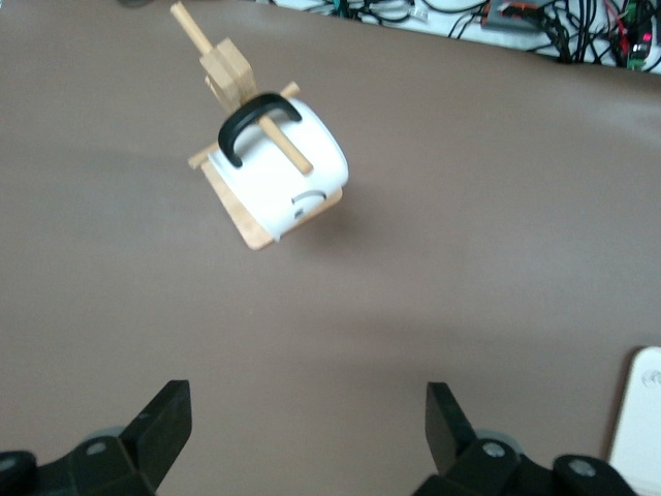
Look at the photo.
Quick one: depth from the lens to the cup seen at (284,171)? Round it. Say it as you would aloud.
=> Thirty-one centimetres.
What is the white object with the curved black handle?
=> It looks like a white mug lying on a wooden rack.
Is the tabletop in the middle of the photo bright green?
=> No, the tabletop is a brownish grey.
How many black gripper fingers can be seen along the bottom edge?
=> Two
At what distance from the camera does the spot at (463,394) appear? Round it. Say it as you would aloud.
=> Sixty centimetres.
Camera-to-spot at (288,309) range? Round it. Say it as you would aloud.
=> Fifty-nine centimetres.
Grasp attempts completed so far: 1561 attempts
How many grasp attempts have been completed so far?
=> 1561 attempts
